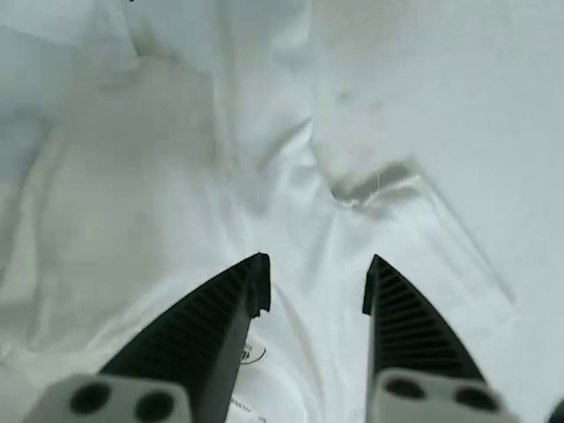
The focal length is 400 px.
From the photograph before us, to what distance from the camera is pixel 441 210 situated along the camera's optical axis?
204mm

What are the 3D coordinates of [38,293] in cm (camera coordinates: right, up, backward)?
(-12.5, -4.0, -19.6)

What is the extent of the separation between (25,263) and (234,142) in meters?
0.12

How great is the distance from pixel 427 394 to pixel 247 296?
5.8 centimetres

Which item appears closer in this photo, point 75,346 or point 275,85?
point 275,85

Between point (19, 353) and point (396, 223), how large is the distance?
0.20m

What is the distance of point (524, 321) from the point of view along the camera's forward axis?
22.9 cm

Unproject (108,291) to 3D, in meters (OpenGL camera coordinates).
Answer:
(-0.091, -0.040, -0.200)

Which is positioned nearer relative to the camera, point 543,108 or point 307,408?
point 543,108

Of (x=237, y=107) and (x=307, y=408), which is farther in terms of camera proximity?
(x=307, y=408)

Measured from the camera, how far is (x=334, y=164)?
0.19 m

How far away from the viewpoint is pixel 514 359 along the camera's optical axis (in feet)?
0.77

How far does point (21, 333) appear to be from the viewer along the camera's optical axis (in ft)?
0.66

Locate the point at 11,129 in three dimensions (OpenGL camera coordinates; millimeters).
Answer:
(-123, 36, -175)

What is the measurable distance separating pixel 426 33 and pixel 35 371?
0.841ft

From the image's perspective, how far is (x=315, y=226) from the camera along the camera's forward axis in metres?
0.20

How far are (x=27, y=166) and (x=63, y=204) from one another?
0.073ft

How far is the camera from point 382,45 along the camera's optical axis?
180 mm

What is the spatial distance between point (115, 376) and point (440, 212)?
0.17 m

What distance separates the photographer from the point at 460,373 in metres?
0.08

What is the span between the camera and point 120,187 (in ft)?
0.61
